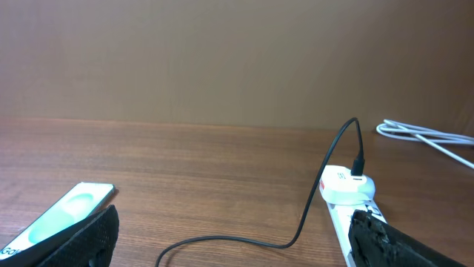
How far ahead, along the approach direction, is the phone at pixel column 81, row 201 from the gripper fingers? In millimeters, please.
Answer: 212 mm
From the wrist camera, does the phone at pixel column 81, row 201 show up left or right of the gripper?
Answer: left
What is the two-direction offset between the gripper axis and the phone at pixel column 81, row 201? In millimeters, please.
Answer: left: 233 mm / down: 174 mm
